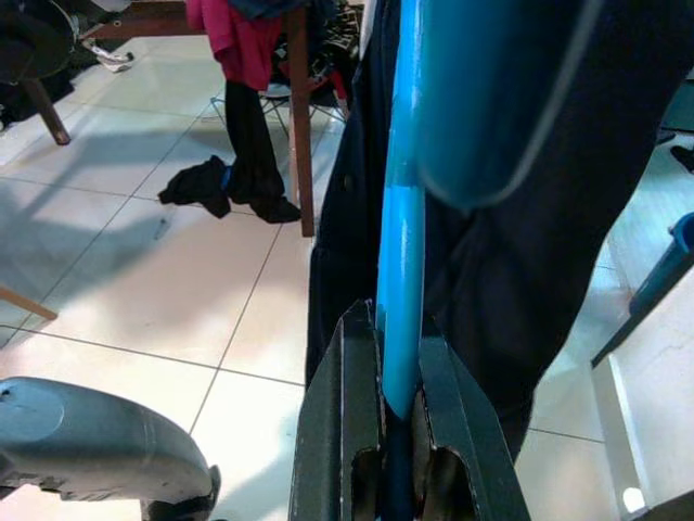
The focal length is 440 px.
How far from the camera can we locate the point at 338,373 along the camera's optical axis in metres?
0.076

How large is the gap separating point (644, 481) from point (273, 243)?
96.5 cm

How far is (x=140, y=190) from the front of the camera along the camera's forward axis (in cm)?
142.4

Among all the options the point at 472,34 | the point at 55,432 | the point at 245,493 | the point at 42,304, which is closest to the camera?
the point at 472,34

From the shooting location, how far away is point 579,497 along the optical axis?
32.32 inches

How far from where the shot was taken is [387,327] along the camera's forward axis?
7.2 centimetres

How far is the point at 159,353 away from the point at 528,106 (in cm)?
108.3

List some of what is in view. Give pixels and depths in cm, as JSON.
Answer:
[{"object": "wooden chair leg", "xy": [298, 131], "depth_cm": 110.9}, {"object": "blue bar", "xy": [400, 270], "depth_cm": 7.3}]

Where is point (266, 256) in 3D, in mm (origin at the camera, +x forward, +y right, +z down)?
(1178, -214, 6)

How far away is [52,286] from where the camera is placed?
1171 mm

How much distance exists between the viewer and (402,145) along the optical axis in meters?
0.073

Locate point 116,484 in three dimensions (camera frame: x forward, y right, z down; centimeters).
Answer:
(42.4, -22.3, 22.5)

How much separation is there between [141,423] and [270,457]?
0.473 m

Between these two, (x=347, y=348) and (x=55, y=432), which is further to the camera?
(x=55, y=432)

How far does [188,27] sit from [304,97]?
289 mm

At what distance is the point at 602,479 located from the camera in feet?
2.761

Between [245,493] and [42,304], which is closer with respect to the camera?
[245,493]

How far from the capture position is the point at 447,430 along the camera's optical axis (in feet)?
0.216
